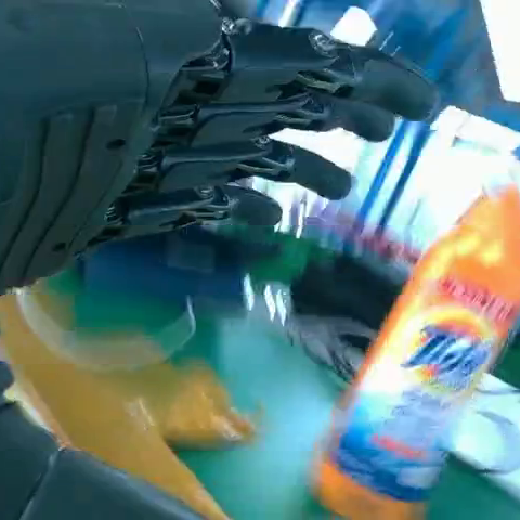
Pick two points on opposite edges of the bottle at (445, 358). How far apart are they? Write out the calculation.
True size ≈ 7.6 cm
Edge pixels: (383, 329), (481, 376)
Size in pixels = √((481 − 383)² + (376 − 329)²) = 109 px
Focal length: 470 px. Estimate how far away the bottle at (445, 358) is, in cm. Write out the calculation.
Distance from the camera = focal length × true size ÷ size in pixels = 470 × 7.6 ÷ 109 = 32.8 cm
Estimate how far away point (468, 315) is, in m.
0.315
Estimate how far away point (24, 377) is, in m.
0.332
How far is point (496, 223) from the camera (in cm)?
32.1
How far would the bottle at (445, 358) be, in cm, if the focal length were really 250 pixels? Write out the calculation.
Distance from the camera = focal length × true size ÷ size in pixels = 250 × 7.6 ÷ 109 = 17.4 cm
